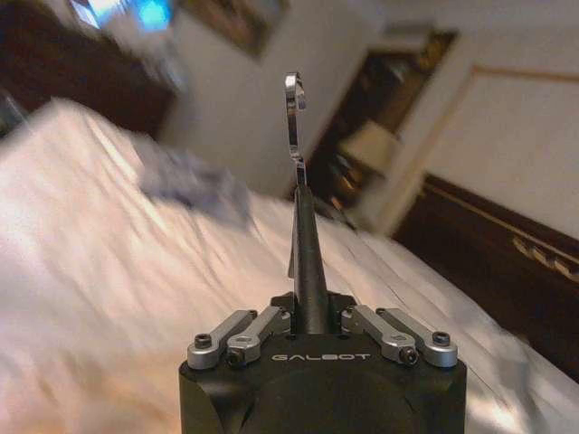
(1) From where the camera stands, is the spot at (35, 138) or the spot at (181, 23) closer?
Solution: The spot at (35, 138)
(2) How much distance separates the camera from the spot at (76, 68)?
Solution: 257cm
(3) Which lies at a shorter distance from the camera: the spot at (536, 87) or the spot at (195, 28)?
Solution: The spot at (536, 87)
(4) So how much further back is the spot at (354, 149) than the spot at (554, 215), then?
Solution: 93cm
